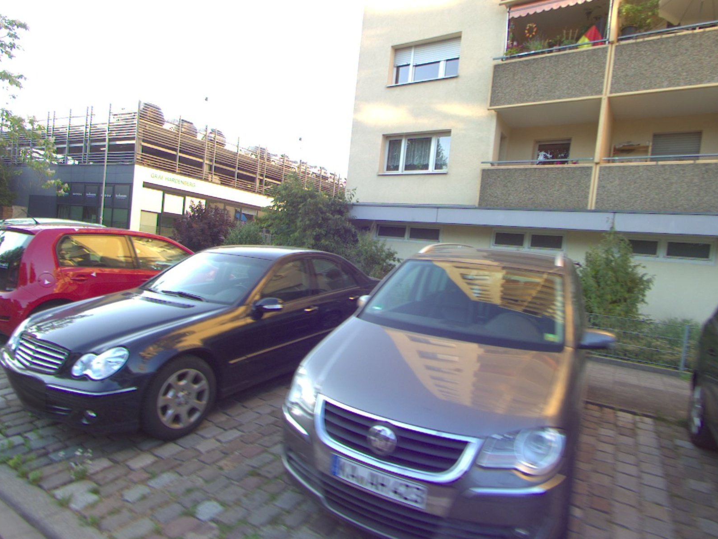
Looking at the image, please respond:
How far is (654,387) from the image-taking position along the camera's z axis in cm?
585

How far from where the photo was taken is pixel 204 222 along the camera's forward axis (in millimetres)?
15028

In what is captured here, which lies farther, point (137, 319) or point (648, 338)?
point (648, 338)

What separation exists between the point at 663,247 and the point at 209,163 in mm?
30881

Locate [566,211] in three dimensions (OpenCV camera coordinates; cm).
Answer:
(503, -135, 1068)

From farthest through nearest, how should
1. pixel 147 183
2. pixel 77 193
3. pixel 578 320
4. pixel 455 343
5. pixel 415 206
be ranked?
pixel 77 193 > pixel 147 183 > pixel 415 206 > pixel 578 320 > pixel 455 343

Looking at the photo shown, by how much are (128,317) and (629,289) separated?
902 centimetres

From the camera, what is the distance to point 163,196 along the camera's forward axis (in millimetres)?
31025

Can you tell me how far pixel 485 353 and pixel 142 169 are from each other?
31.6 metres

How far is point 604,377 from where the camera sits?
20.2 feet

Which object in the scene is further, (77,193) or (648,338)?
(77,193)

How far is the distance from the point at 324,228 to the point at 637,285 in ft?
28.3

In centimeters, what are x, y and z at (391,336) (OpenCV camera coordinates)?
(21, 43, 292)

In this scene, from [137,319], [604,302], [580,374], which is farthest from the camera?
[604,302]

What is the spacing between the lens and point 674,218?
9495 millimetres

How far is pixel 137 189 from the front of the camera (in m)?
29.4

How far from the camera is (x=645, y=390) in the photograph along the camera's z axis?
562 centimetres

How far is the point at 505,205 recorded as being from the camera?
11.9m

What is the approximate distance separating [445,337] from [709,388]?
8.32ft

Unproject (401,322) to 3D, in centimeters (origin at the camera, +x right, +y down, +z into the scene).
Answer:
(33, 39, 343)

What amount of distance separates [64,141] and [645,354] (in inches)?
1664

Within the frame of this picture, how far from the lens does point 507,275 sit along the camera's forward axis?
3448 mm
